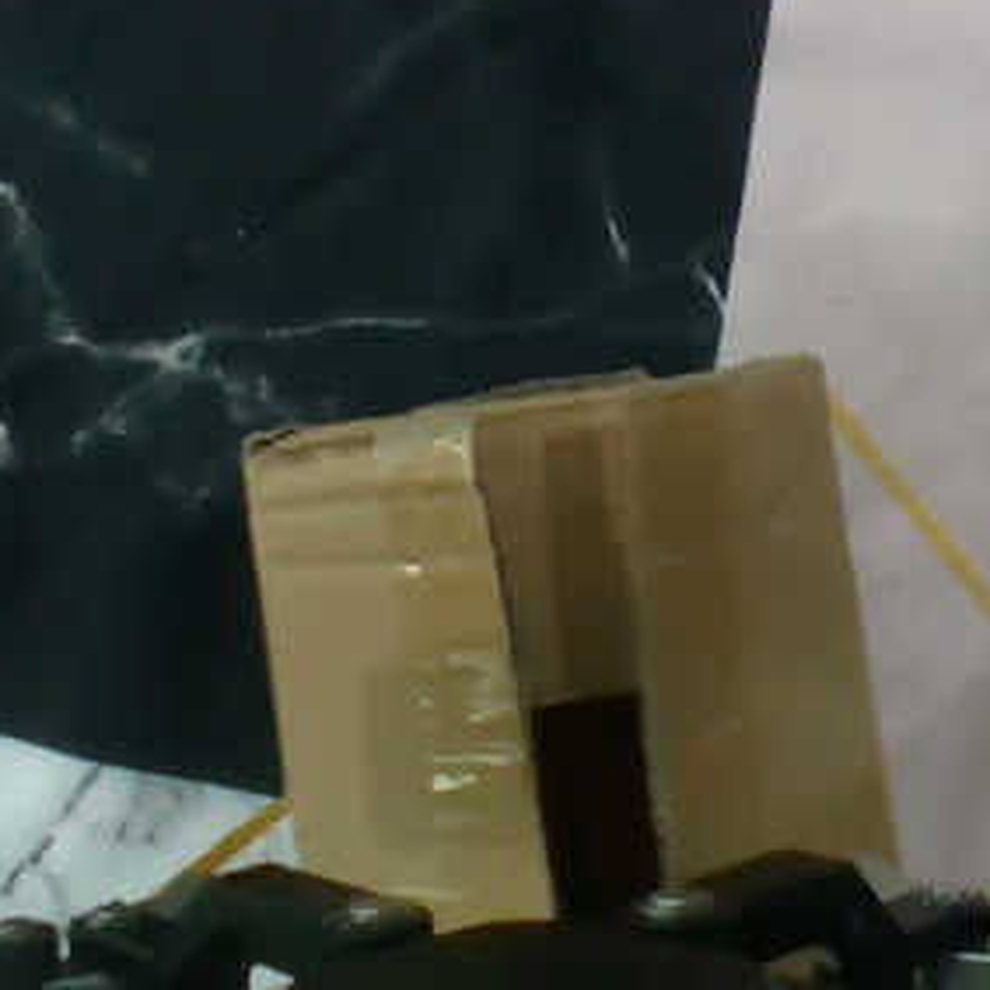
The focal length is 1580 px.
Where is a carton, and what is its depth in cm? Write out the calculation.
Location: (557, 578)
Edge pixels: (279, 695), (857, 606)
Span in pixels = sqrt((857 - 279)^2 + (695 - 606)^2) = 585 px
Real span: about 10.8 cm
Depth = focal length * real span / span in pixels = 1580 * 10.8 / 585 = 29.2 cm
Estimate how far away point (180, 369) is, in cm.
43.4
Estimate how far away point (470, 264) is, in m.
0.434
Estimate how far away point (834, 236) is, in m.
0.435
